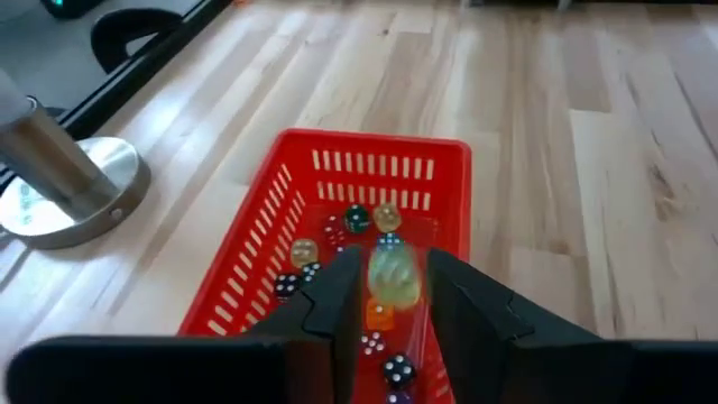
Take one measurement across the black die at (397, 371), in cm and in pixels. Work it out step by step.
Real size ≈ 1.4 cm
Endpoints: (385, 380), (410, 363)
Size in the image = √((410 - 385)² + (380 - 363)²) = 30 px
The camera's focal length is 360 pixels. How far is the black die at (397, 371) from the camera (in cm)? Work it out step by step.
Depth = focal length · real size / size in the image = 360 · 1.4 / 30 = 16.8 cm
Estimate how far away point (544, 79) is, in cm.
32.6
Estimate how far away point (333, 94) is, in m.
0.339
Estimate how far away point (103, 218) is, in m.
0.252
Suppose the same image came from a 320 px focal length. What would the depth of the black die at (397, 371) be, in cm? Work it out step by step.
Depth = focal length · real size / size in the image = 320 · 1.4 / 30 = 14.9 cm
